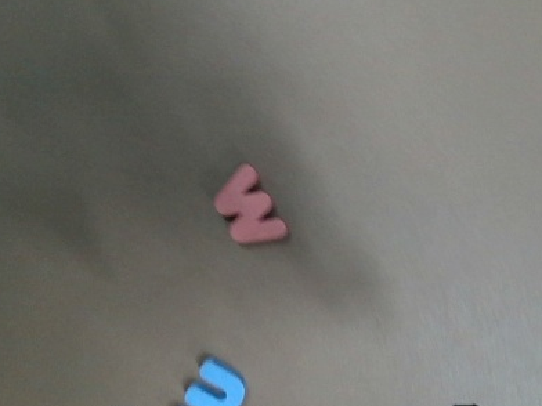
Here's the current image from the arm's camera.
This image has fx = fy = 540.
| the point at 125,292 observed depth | 257 millimeters |
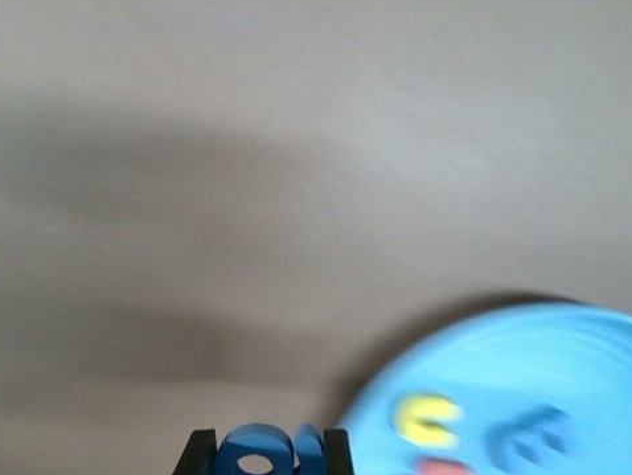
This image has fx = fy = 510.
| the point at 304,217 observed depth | 222 millimeters |
